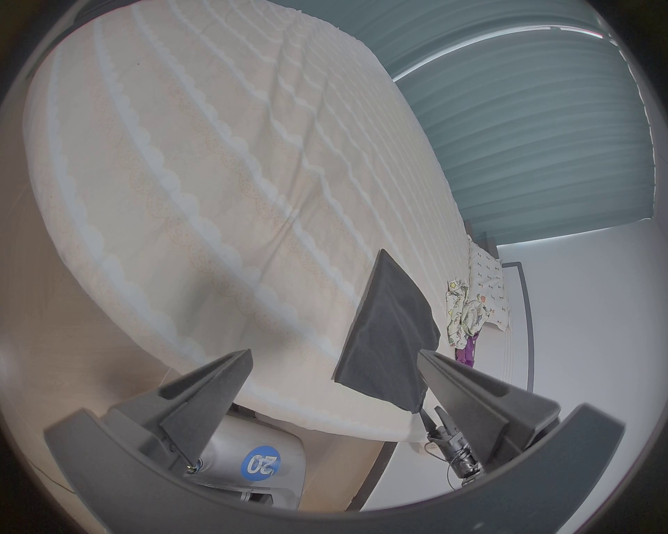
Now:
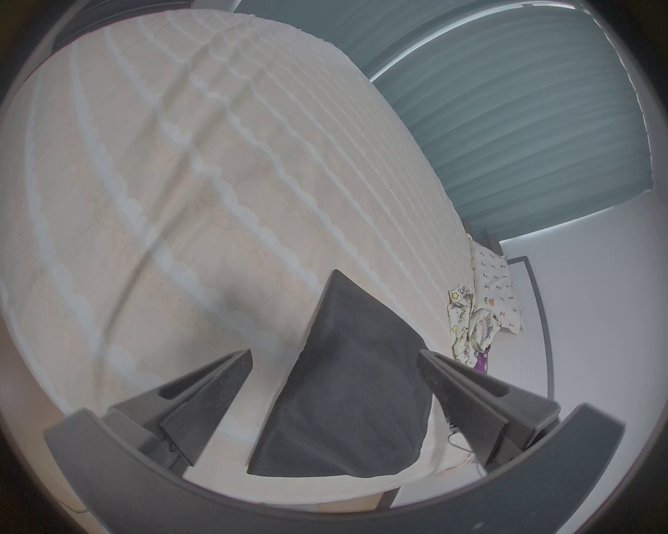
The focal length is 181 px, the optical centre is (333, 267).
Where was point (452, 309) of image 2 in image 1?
[449, 295]
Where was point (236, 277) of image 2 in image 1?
[334, 245]
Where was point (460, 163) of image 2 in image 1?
[468, 169]
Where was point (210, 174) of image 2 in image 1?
[314, 171]
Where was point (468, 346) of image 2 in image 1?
[460, 329]
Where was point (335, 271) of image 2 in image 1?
[382, 250]
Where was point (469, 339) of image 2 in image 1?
[461, 323]
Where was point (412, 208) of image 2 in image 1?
[425, 208]
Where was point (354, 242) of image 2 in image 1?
[391, 231]
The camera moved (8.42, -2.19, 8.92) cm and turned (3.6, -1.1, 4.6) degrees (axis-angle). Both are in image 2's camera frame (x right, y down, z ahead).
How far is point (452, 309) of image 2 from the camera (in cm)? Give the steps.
Match in image 1: (449, 295)
Lens distortion: too large to triangulate
Depth ≈ 46.7 cm
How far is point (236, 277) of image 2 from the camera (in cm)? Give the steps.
Match in image 1: (334, 245)
Lens distortion: too large to triangulate
Depth ≈ 13.8 cm
